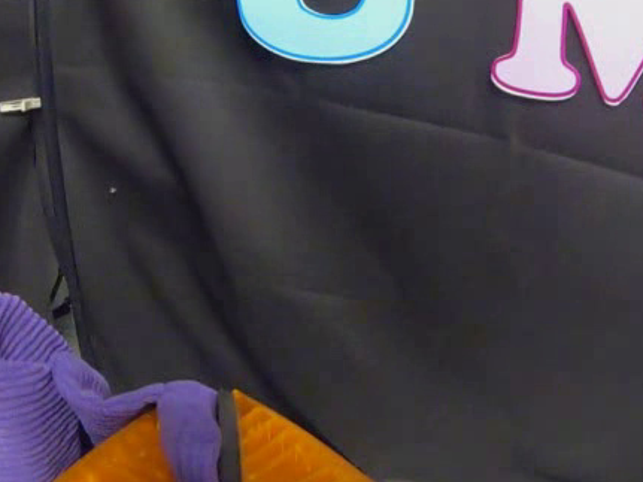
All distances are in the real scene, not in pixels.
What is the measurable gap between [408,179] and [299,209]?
167 millimetres

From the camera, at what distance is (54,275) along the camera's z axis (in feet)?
2.925

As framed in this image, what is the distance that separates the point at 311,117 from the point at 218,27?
0.212 meters

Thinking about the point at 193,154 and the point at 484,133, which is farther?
the point at 193,154

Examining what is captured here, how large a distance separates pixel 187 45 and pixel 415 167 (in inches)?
15.82

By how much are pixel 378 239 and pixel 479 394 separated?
1.018 feet

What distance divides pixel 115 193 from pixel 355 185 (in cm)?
49.1

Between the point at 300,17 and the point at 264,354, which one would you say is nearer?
the point at 300,17

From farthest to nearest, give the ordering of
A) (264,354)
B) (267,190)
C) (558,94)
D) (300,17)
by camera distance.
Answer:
1. (264,354)
2. (267,190)
3. (300,17)
4. (558,94)

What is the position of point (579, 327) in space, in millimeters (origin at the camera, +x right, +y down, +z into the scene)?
(354, 140, 571)

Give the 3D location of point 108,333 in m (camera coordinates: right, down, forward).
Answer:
(-0.468, 0.251, 0.984)

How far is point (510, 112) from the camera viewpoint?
51.1cm

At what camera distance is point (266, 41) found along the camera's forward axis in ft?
1.928

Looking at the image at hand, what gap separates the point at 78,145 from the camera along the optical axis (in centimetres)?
79.9

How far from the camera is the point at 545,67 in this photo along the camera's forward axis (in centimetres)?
46.9

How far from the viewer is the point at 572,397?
1.990 ft

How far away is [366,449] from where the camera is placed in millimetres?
758

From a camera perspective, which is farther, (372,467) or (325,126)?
(372,467)

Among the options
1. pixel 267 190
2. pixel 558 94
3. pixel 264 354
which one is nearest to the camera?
pixel 558 94

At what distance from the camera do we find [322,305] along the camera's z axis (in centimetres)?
71.3

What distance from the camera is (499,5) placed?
0.460 m

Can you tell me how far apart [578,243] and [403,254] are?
0.769ft

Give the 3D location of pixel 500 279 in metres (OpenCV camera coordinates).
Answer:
(0.236, 0.062, 0.594)
